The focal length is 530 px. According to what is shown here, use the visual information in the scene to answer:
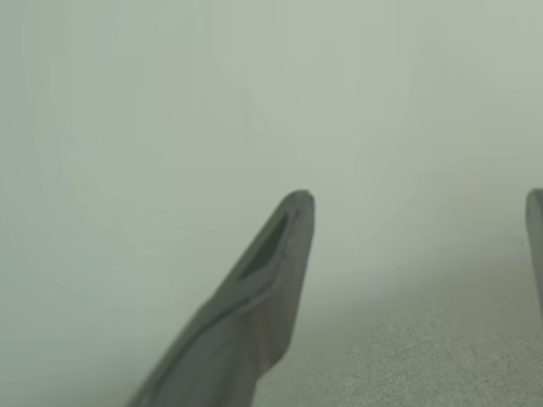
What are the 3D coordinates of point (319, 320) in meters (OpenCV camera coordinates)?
(0.050, 0.121, 0.549)

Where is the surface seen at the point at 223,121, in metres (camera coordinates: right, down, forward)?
(-0.037, -0.069, 0.461)

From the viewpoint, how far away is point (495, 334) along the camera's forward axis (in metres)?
0.32

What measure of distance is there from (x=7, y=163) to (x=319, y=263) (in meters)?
0.27

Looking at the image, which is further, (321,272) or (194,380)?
(321,272)

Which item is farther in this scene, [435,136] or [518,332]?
[435,136]

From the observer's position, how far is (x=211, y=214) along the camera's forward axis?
0.49 m

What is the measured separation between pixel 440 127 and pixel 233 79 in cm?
18.8

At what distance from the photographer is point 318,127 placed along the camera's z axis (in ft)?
1.53

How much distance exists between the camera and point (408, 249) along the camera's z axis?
52.3 cm

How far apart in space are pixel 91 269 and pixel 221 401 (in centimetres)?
46.2

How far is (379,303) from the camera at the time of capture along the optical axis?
1.790ft

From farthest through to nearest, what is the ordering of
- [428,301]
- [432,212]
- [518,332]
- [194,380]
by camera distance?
1. [432,212]
2. [428,301]
3. [518,332]
4. [194,380]

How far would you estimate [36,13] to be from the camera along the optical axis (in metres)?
0.42

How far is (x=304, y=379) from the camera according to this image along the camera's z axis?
1.136 ft

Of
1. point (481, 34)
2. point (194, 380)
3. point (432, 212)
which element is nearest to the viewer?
point (194, 380)

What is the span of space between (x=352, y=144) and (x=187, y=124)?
0.454ft

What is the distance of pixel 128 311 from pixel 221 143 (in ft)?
0.60

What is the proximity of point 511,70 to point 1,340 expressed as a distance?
0.52 meters

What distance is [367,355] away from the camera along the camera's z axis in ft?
1.14

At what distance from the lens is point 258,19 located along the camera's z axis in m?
0.43

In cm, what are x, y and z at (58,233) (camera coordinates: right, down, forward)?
(-17.2, 2.5, 49.5)
